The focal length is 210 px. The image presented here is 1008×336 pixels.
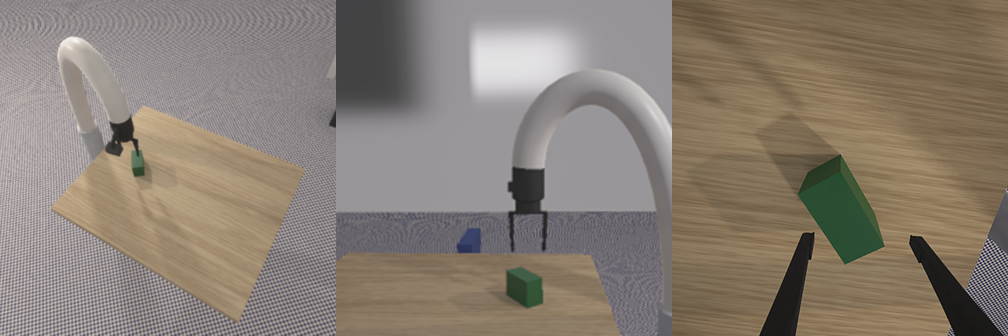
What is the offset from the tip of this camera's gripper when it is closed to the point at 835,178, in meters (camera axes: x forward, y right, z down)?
(0.037, -0.018, -0.037)

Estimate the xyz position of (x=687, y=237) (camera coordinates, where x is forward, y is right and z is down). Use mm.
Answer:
(265, -189, 86)

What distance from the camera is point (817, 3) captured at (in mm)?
191

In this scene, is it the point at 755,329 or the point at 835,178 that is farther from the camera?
the point at 755,329

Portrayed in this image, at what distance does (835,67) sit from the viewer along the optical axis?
206mm

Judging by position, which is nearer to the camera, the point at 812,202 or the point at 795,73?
the point at 812,202

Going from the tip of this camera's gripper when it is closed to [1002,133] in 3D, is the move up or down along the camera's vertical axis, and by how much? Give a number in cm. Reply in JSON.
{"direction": "up", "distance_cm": 8.2}

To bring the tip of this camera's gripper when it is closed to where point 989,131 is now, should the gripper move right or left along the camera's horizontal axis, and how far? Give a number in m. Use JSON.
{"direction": "right", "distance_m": 0.142}

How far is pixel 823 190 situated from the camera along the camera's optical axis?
18.1 centimetres

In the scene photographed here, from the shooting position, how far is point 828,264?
0.908 feet

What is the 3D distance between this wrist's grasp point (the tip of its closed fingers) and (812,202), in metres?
0.061

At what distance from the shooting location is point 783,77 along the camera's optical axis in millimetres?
209

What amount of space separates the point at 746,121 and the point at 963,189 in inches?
9.86

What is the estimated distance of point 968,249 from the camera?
0.882 ft

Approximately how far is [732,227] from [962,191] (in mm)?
276

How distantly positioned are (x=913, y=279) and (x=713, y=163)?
287 millimetres

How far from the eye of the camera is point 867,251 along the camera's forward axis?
0.654 ft

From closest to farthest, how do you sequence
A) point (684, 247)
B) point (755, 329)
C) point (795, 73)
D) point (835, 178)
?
1. point (835, 178)
2. point (795, 73)
3. point (684, 247)
4. point (755, 329)

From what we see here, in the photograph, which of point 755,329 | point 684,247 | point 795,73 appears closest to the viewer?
point 795,73

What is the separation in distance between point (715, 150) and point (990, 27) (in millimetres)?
297

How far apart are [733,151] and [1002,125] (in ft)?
0.942

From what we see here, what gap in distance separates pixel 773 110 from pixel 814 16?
0.094 metres

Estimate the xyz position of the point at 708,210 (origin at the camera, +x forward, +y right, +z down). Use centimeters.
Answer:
(25.4, -15.6, 5.1)

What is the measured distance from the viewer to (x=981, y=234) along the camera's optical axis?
262 mm

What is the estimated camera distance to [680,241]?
0.877 feet

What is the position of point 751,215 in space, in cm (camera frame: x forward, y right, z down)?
(25.6, -10.7, 5.7)

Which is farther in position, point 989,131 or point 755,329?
point 755,329
